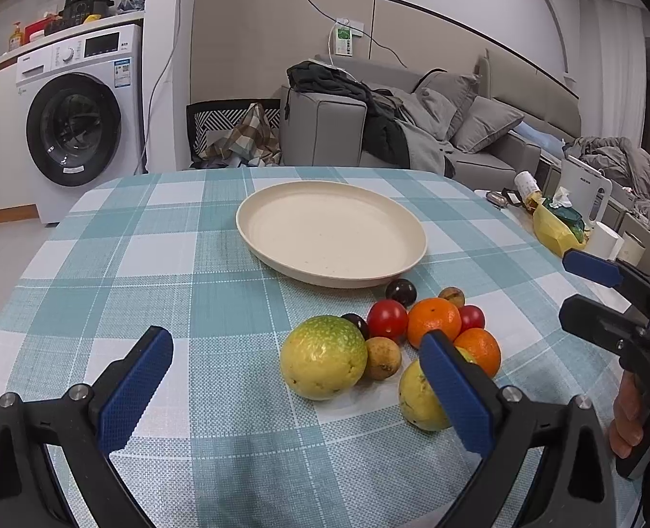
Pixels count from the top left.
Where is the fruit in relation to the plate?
The fruit is on the tablecloth next to the plate, on the side nearer the camera.
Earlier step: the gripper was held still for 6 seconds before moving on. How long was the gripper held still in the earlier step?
6 seconds
Pick the farther one: the spot at pixel (300, 156) or the table at pixel (159, 250).
The spot at pixel (300, 156).
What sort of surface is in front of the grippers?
A table with a checked tablecloth
Is distance camera to the empty cream plate at pixel (332, 243) smaller than 40 cm? Write 1 for yes and 0 for no.
1
From where this photo was taken, how far away is the spot at pixel (93, 218)?
28.8 cm.
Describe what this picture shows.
Gripper jaws reach over a cloth-covered table holding a round plate and a pile of fruit, with a washing machine and a grey sofa in the background.
